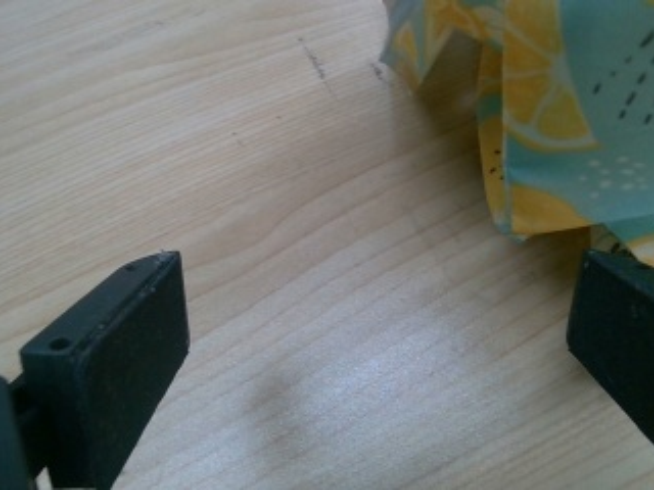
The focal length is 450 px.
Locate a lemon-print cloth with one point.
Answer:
[610, 113]

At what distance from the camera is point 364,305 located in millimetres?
140

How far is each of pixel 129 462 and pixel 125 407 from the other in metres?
0.070

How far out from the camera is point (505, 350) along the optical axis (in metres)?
0.128

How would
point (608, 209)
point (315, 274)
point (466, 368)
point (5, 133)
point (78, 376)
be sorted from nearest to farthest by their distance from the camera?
point (78, 376) < point (608, 209) < point (466, 368) < point (315, 274) < point (5, 133)

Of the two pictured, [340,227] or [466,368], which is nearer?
[466,368]

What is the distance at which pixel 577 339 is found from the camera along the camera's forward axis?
0.091 m

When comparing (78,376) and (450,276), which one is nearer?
(78,376)

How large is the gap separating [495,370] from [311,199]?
8.3cm

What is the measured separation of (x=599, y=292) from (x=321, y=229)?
0.296 feet

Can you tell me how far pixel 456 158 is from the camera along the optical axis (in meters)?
0.160

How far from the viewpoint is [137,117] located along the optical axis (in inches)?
7.56

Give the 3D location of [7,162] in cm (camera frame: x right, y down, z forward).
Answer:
(-13.8, -3.6, 19.1)

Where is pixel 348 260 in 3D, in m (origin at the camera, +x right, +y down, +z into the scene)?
(0.007, 0.005, 0.148)

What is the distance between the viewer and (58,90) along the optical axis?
20.7 centimetres

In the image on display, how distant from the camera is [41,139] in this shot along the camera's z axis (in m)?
0.194

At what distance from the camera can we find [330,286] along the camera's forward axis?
0.144 m

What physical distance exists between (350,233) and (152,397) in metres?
0.086

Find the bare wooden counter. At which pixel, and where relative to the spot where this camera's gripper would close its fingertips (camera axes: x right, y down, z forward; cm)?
(234,205), offset (-4.5, -2.2, 5.1)
